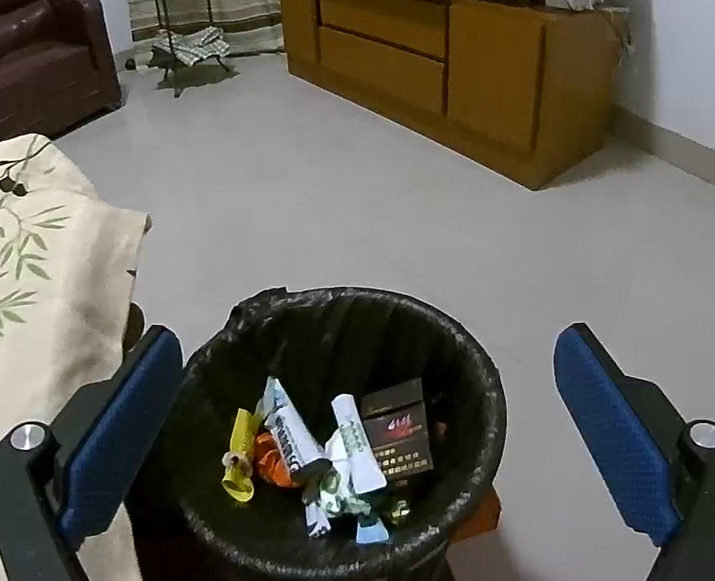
Say the depth of the point at (680, 105).
Answer:
Measured from the camera, the point at (680, 105) is 1.3 m away.
Checking: how far is the point at (628, 225) from my camera right now?
Answer:
In camera coordinates, the point at (628, 225) has a depth of 1.2 m.
Work out how much farther the point at (410, 227) lies from the camera than the point at (208, 446) does.
Answer:
In this image, the point at (410, 227) is behind the point at (208, 446) by roughly 0.9 m.
